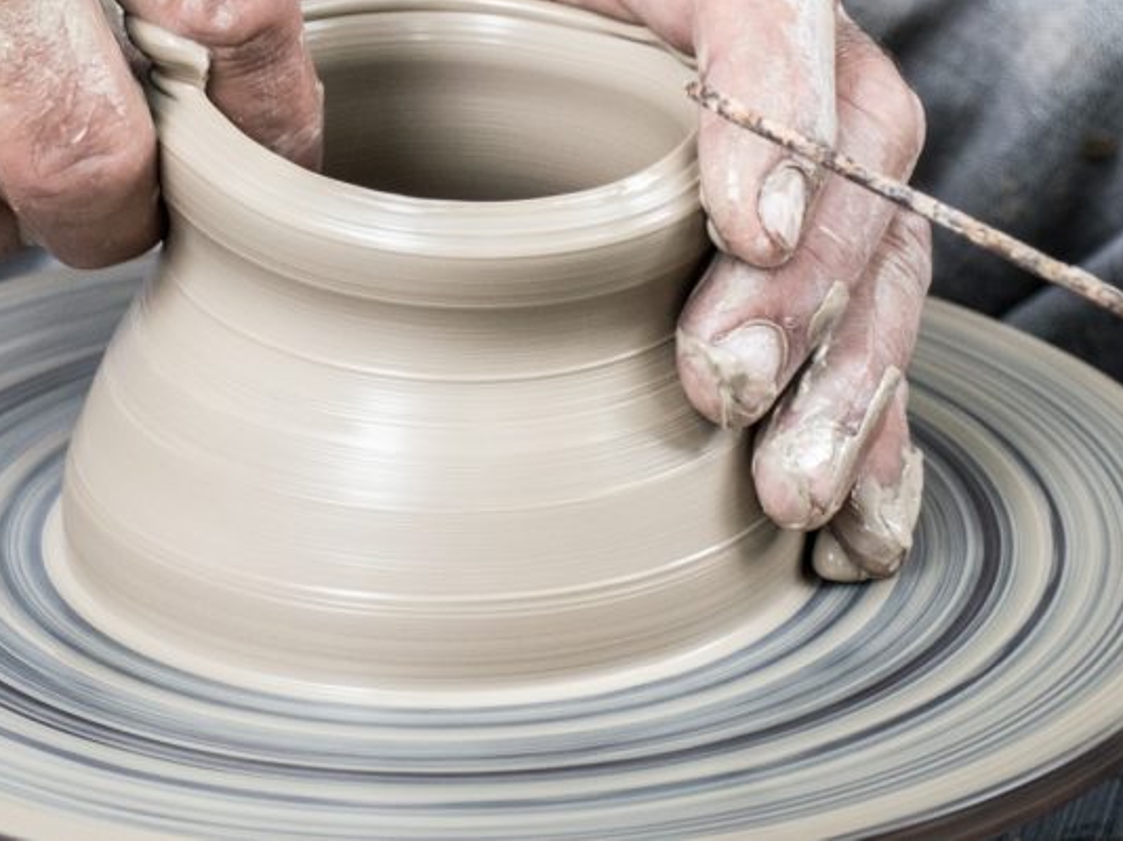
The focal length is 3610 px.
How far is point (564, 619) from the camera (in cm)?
71.3
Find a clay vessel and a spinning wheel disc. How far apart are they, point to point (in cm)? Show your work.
Clay vessel: at (423, 375), depth ≈ 71.4 cm
Spinning wheel disc: at (78, 732), depth ≈ 69.9 cm
Difference across the image ≈ 9.6 cm
Depth difference = 71.4 - 69.9 = 1.5 cm
Distance = sqrt(difference across the image^2 + depth difference^2) = sqrt(9.6^2 + 1.5^2) = 9.7 cm
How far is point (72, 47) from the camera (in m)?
0.713
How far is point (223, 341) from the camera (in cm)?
73.3
